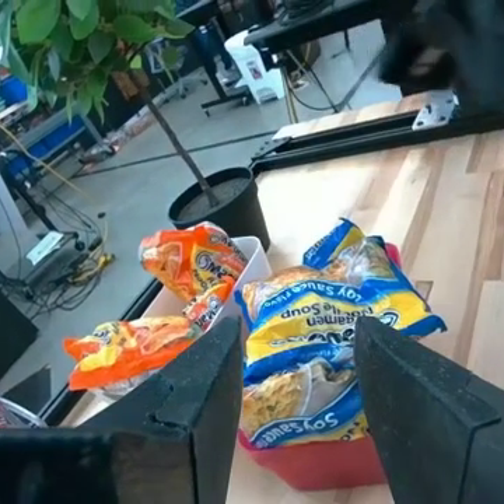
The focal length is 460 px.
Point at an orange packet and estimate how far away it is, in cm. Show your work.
Location: (129, 349)
Endpoints: (77, 364), (194, 325)
Span in the image = √((194 − 77)² + (364 − 325)²) = 123 px
True span ≈ 10.0 cm
Distance = focal length × true span ÷ span in the image = 460 × 10.0 ÷ 123 = 37.4 cm
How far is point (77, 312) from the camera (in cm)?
282.6
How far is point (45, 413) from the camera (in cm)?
50.8
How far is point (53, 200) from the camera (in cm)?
437.7
